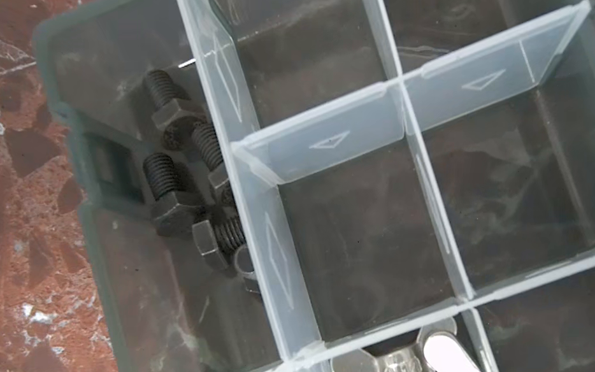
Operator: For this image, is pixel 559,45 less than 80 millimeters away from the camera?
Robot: no
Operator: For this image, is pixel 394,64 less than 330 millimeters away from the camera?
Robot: yes
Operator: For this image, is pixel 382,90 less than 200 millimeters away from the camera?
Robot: yes
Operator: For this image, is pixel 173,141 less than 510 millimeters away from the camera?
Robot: yes
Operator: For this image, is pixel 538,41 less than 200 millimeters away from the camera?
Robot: yes
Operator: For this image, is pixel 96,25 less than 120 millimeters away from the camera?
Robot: no
